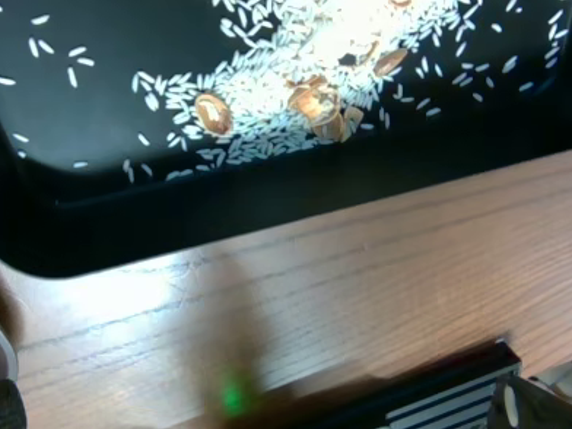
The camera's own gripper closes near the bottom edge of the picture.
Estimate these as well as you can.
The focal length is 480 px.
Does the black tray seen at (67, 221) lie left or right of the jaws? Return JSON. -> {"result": "left"}
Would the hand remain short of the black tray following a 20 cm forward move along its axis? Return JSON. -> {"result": false}
